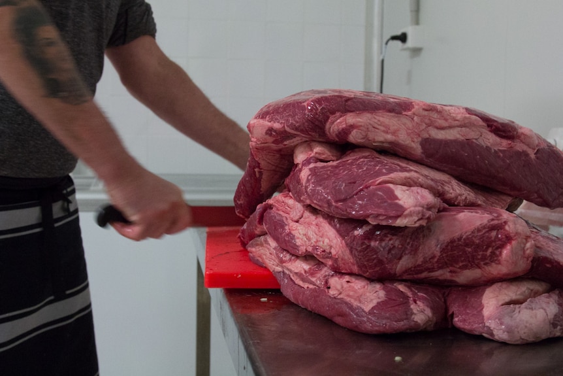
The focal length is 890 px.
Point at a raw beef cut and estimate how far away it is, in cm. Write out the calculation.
Position in the image: (402, 247)
Opposite edges: (243, 229), (531, 255)
Size in pixels = √((531 - 243)² + (255 - 229)²) = 289 px
Actual size ≈ 41.6 cm
Distance = focal length · actual size / size in pixels = 890 · 41.6 / 289 = 128.1 cm
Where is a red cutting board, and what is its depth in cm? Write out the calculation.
Position in the image: (232, 263)
Opposite edges: (206, 240), (279, 288)
Size in pixels = √((279 - 206)² + (288 - 240)²) = 87 px
Actual size ≈ 14.3 cm
Distance = focal length · actual size / size in pixels = 890 · 14.3 / 87 = 146.3 cm
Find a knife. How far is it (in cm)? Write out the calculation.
Position in the image: (196, 214)
Opposite edges: (95, 216), (244, 221)
Size in pixels = √((244 - 95)² + (221 - 216)²) = 149 px
Actual size ≈ 27.2 cm
Distance = focal length · actual size / size in pixels = 890 · 27.2 / 149 = 162.5 cm
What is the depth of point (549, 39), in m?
1.742
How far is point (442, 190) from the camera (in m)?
1.338
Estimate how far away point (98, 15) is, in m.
1.705
